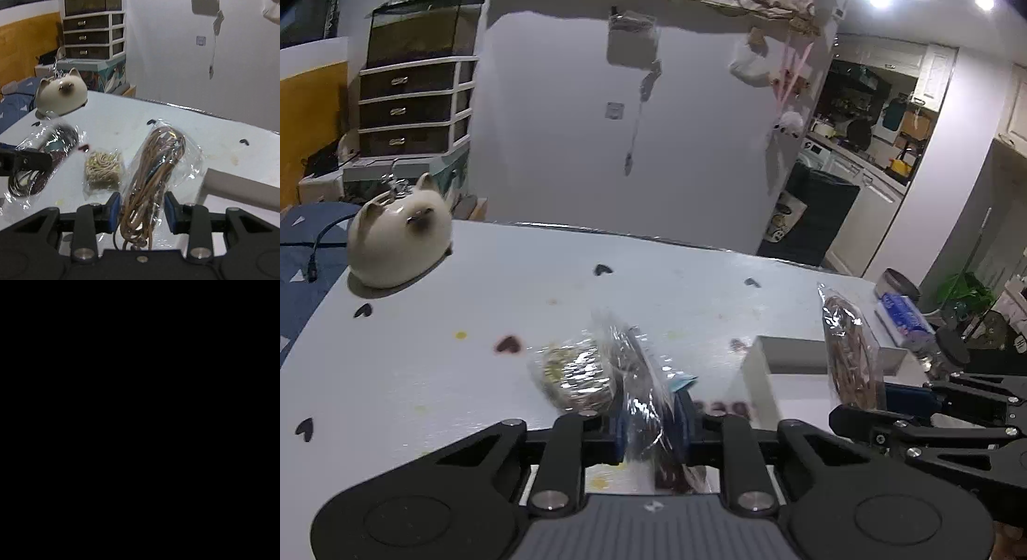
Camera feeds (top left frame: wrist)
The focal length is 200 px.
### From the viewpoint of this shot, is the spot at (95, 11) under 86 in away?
yes

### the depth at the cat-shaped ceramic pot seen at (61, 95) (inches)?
22

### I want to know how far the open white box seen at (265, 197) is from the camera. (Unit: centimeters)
31

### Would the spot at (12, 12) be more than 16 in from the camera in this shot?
yes

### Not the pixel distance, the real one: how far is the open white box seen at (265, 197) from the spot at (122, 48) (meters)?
1.16

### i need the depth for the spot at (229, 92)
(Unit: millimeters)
1074

